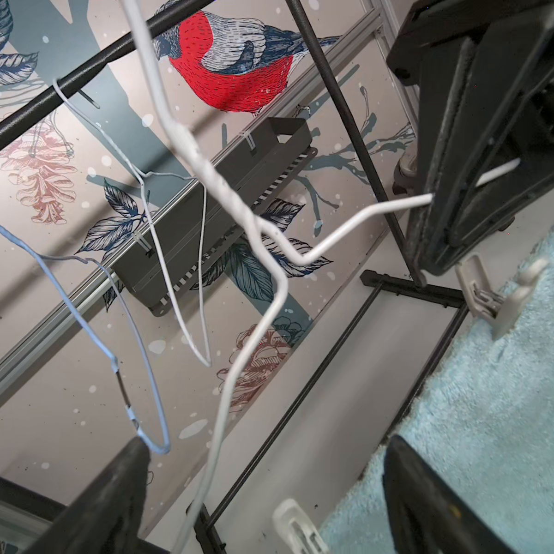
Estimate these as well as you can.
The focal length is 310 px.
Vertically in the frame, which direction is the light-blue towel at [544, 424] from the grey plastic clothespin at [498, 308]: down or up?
down

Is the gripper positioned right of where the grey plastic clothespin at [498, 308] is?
No.

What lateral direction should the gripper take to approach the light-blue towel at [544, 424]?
right

